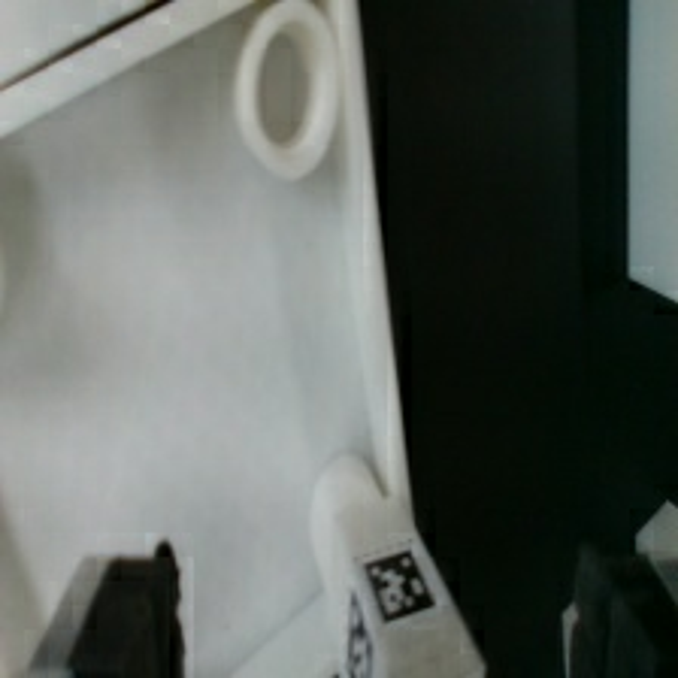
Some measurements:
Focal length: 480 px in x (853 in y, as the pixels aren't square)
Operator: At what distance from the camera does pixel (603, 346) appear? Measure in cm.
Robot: Estimated at 28.7 cm.
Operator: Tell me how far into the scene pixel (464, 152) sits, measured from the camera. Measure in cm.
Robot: I'd estimate 22.8 cm.
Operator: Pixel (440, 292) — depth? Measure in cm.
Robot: 23.7 cm.
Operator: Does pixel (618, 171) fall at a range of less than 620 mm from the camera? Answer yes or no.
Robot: yes
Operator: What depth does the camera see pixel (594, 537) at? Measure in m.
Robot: That's 0.315 m.
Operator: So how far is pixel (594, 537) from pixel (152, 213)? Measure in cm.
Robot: Roughly 29.0 cm in a straight line.
